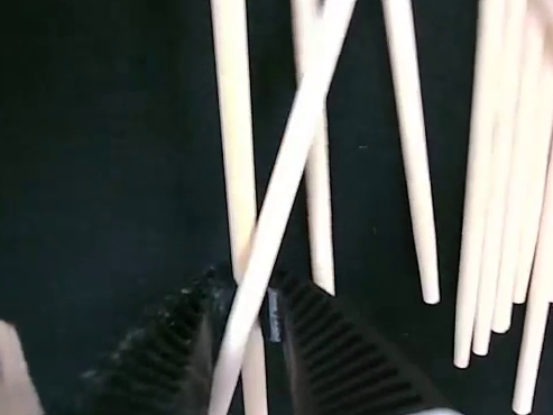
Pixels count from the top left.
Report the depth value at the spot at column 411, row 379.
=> That's 90 millimeters.
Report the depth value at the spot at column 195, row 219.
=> That's 133 millimeters.
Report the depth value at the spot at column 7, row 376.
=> That's 144 millimeters.
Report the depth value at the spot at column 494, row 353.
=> That's 163 millimeters.
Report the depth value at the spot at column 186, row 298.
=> That's 112 millimeters.
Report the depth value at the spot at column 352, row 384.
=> That's 91 millimeters.
